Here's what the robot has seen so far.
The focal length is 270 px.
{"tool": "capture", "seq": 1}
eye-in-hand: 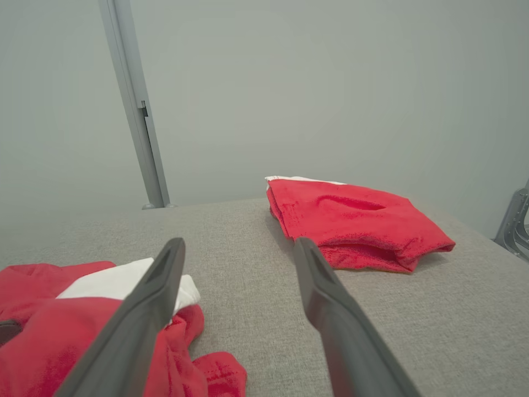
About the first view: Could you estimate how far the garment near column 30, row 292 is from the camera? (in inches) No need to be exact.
8in

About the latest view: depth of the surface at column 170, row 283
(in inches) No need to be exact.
3in

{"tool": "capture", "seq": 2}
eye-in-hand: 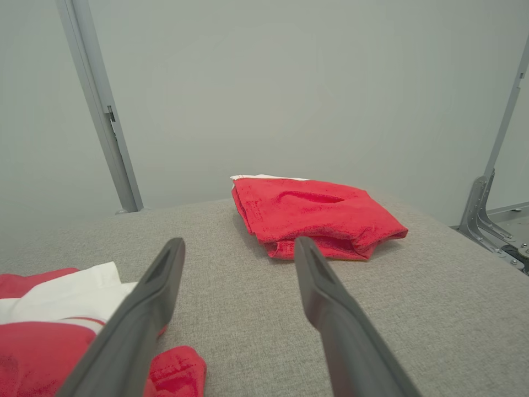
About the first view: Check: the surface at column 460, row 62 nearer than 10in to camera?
nope

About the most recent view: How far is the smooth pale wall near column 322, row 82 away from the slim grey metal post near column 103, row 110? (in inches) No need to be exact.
21in

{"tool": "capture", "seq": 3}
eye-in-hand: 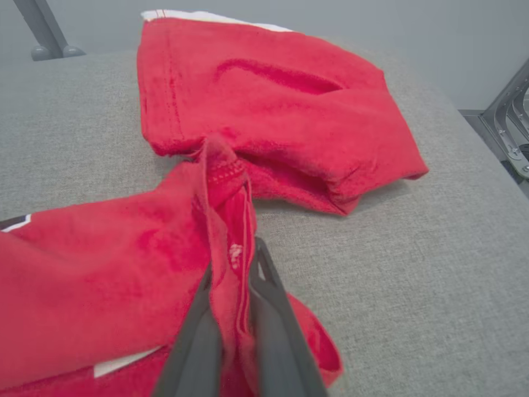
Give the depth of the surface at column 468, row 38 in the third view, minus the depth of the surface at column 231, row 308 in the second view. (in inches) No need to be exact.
15in

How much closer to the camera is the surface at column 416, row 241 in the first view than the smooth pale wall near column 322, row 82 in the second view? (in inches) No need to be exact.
17in

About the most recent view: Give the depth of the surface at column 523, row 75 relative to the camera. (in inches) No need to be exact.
26in

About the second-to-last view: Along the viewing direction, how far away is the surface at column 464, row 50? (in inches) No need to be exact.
28in

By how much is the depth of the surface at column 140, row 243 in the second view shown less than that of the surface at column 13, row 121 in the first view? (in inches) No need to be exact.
11in

